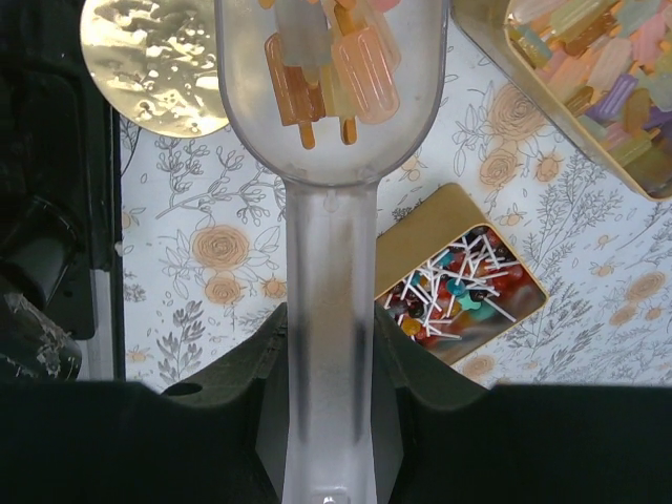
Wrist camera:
range to the spot at (624, 108): 26 centimeters
depth of the spot at (150, 141): 24 centimeters
the spot at (651, 135) range from camera: 27 centimeters
depth at the spot at (343, 487): 13 centimeters
farther from camera (the spot at (395, 227) vs the spot at (347, 109)): the spot at (395, 227)
d(the spot at (651, 135), the spot at (150, 141)): 32 centimeters
3D distance between the spot at (395, 227) and the spot at (109, 280): 21 centimeters
